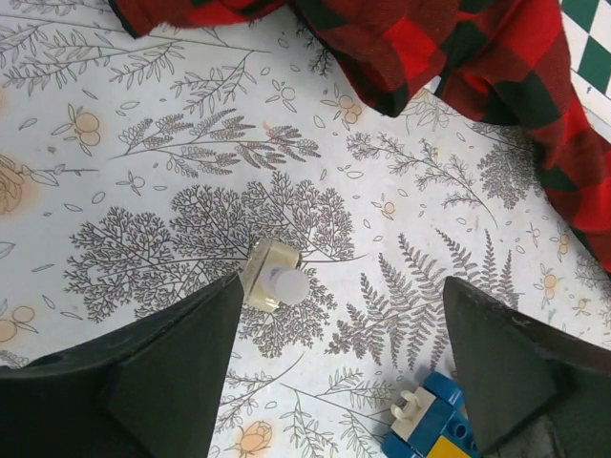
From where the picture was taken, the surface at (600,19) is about 12.7 inches away.
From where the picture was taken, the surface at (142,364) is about 3.2 inches away.
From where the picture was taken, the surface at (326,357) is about 10.0 inches away.
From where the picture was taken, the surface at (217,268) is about 9.2 inches away.
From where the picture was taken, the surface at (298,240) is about 9.8 inches away.
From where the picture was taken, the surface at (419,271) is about 10.7 inches away.
